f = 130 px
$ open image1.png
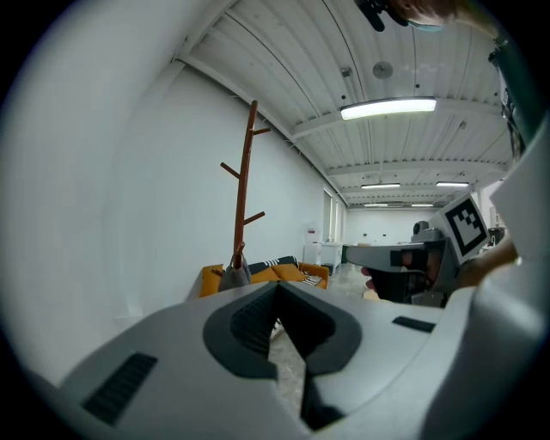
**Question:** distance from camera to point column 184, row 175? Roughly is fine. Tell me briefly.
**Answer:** The depth is 92 centimetres.

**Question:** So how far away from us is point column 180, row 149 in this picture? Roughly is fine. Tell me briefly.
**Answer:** I'd say 87 centimetres.

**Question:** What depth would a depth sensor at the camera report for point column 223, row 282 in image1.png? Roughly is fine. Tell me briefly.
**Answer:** Looks like 39 centimetres.

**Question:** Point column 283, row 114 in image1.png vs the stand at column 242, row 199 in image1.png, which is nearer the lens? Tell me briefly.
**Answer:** The closer one is the stand at column 242, row 199 in image1.png.

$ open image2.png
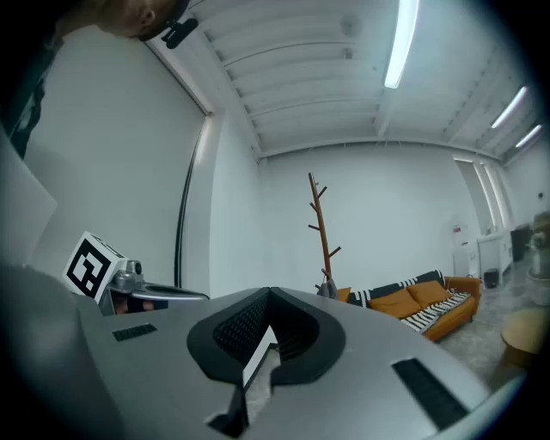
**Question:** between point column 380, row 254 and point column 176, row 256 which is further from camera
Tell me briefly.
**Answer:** Point column 380, row 254 is more distant.

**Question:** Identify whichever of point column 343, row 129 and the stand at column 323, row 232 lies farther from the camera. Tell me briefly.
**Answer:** Point column 343, row 129 sits farther back.

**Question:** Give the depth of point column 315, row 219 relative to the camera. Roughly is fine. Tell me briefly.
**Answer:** Close to 155 centimetres.

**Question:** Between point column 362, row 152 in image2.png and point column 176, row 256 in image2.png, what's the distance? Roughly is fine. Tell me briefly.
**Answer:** Straight line: 242 centimetres.

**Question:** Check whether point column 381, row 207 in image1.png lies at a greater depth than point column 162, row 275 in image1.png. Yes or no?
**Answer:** Yes.

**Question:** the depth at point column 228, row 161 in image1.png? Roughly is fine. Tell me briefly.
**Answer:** Close to 124 centimetres.

